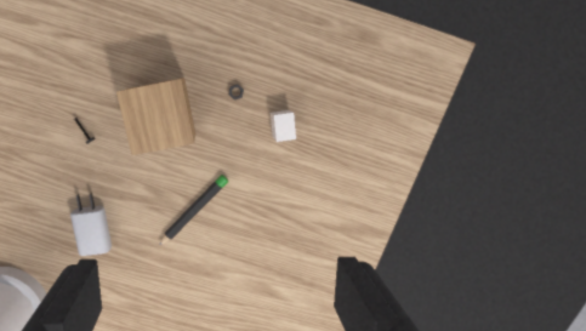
For this image, determine the depth of the nut at x=239, y=96. Use mm. -> 393
For this image, determine the depth of the surface at x=580, y=34. Use mm. -> 451
For this image, determine the depth of the surface at x=491, y=264. Use mm. -> 492
For this image, determine the depth of the bolt at x=84, y=131. Use mm. -> 371
For this image, determine the depth of the charger at x=91, y=228. Use mm. -> 378
For this image, determine the depth of the pencil at x=194, y=209. Use mm. -> 405
What's the distance from my viewpoint to the surface at x=216, y=227 in mm? -> 423
Please estimate how far the block at x=283, y=125 lies from the surface at x=83, y=190. Use mm. -> 203
